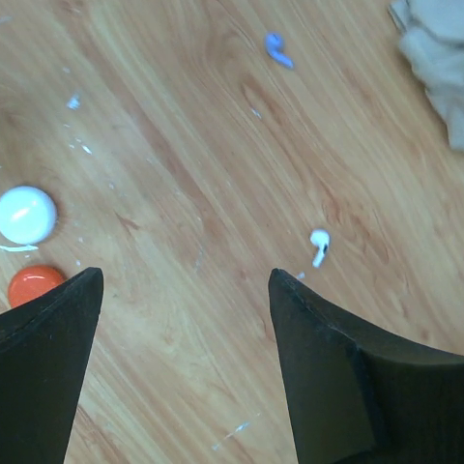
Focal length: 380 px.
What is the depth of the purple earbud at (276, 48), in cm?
32.2
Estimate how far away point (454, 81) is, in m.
0.292
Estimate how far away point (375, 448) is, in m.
0.067
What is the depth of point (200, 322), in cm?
34.2
